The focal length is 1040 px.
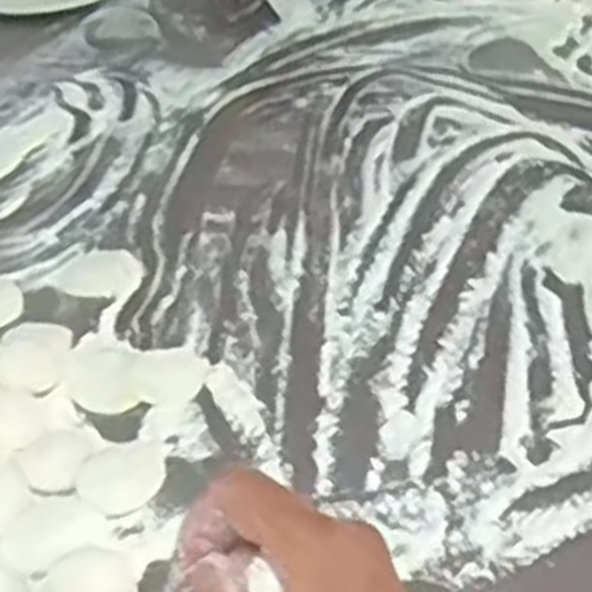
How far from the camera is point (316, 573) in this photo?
0.31 m

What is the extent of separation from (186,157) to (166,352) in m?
0.21

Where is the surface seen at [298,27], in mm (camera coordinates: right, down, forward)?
(3, -233, 903)

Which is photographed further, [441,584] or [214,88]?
[214,88]

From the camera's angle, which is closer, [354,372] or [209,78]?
[354,372]

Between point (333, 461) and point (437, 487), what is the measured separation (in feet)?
0.18

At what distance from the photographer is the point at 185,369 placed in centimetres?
58.2

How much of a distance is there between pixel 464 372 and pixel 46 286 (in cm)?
26.2

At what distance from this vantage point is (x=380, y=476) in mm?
513

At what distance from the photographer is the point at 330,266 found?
646 millimetres

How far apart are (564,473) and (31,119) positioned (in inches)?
19.94

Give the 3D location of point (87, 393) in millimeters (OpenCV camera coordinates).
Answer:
(-112, 52, 565)

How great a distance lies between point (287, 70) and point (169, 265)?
0.26m

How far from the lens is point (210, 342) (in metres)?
0.60

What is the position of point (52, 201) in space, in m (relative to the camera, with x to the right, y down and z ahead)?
(-0.166, -0.065, 0.722)

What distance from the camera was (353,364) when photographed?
0.58 m

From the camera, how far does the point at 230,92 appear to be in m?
0.82

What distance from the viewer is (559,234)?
2.151 feet

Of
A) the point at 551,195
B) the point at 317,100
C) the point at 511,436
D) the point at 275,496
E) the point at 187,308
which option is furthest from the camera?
the point at 317,100

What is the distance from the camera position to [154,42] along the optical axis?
903 millimetres

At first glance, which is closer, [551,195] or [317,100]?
[551,195]

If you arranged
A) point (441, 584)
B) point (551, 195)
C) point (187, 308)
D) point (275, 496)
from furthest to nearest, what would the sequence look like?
point (551, 195) > point (187, 308) > point (441, 584) > point (275, 496)

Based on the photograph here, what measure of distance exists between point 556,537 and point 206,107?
458mm
